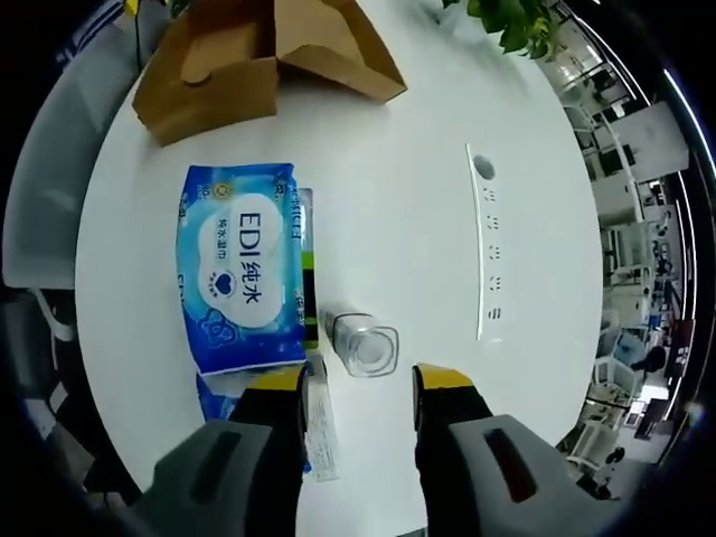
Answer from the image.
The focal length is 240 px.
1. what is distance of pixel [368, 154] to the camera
Maybe 252mm.
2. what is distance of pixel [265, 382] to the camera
Maybe 89mm.
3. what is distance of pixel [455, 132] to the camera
Maybe 291mm.
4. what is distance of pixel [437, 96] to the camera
Maybe 292mm.
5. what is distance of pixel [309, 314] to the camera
Maybe 222mm.
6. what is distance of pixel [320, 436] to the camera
Maybe 156mm.
